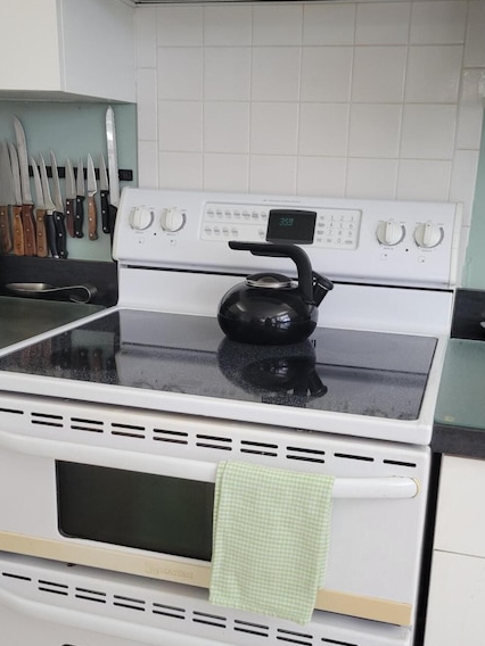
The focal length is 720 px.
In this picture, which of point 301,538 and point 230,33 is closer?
point 301,538

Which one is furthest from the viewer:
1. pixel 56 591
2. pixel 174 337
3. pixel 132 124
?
pixel 132 124

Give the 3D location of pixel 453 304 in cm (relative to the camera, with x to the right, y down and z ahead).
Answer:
(44, -4, 150)

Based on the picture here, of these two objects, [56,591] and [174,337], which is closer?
[56,591]

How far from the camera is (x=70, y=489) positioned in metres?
1.18

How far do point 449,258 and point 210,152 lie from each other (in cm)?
61

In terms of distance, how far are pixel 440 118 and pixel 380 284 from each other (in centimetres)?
37

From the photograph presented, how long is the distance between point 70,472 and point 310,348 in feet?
1.61

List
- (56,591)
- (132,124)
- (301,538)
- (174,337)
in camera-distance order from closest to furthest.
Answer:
(301,538)
(56,591)
(174,337)
(132,124)

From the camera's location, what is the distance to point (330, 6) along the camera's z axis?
154 centimetres

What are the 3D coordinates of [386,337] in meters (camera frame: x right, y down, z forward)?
(0.30, 0.03, 1.46)

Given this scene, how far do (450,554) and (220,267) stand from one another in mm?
799

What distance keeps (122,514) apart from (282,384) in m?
0.33

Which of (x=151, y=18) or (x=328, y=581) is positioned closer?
(x=328, y=581)

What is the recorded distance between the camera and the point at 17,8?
142cm

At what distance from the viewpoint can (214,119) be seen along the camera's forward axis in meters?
1.68

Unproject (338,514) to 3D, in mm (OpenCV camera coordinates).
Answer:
(138, 275, 1011)

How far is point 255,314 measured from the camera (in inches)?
51.8

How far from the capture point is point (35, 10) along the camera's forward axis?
55.5 inches

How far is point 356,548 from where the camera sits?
3.36 ft

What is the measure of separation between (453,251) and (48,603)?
1004 mm

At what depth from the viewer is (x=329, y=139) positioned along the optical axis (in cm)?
160

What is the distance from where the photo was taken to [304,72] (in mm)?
1588
